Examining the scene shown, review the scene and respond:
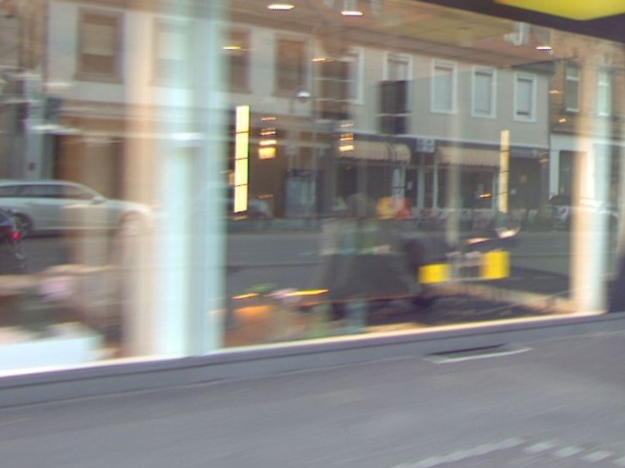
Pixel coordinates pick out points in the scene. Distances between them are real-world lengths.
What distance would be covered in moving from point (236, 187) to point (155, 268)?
229 inches

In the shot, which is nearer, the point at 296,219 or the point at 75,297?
the point at 75,297

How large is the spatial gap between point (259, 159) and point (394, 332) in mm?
5328

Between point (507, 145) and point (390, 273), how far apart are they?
5.12 metres

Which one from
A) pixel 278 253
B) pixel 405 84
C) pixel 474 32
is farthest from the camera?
pixel 405 84

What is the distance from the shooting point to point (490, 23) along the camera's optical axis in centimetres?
848

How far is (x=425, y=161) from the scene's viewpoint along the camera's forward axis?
54.8ft

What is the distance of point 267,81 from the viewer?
41.9 feet

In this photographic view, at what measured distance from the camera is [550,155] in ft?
45.0

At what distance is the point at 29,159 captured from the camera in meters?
12.5

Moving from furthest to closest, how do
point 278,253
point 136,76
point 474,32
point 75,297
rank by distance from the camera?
point 278,253, point 474,32, point 75,297, point 136,76

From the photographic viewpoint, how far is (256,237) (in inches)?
378

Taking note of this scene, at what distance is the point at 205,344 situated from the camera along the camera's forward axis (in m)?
7.49

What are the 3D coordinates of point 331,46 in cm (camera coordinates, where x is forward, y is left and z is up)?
(1046, -24, 218)

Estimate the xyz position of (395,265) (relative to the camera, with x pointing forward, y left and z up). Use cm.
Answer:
(1066, -104, -38)

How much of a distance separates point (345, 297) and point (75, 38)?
4.43 meters

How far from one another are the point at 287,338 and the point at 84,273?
1703mm

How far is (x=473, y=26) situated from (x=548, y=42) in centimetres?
127

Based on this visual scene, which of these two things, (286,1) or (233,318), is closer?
(286,1)

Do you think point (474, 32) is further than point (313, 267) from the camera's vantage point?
No

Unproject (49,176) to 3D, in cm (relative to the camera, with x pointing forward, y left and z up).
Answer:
(1263, 346, 77)

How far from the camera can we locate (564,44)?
8.83 m

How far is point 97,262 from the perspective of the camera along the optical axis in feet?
23.5
